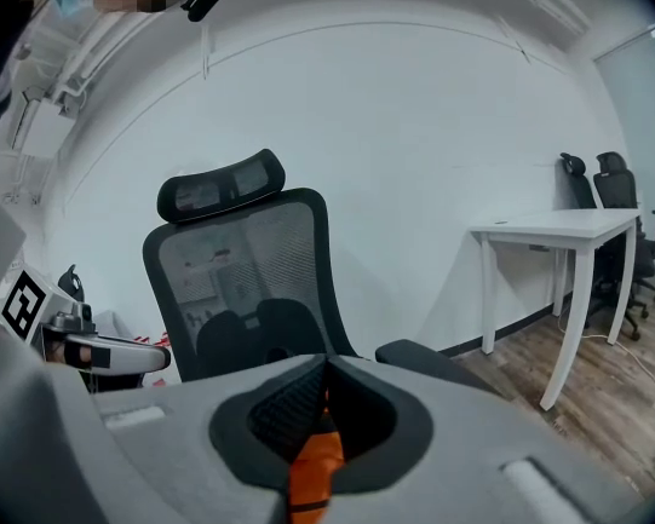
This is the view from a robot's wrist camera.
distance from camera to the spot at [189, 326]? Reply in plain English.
In this image, the depth of the spot at [189, 326] is roughly 39.5 cm.
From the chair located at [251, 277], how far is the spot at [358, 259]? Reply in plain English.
The segment joining the chair located at [251, 277] and the spot at [358, 259] has a length of 54.9 cm.
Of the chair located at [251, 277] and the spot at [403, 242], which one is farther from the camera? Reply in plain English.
In this photo, of the spot at [403, 242] and the chair located at [251, 277], the more distant one is the spot at [403, 242].
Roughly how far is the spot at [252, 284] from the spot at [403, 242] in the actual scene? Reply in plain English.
Taking depth into account, the spot at [252, 284] and the spot at [403, 242] are 70.9 cm apart.
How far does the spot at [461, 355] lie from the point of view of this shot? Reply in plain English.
In camera coordinates, the spot at [461, 355] has a depth of 91.7 cm.
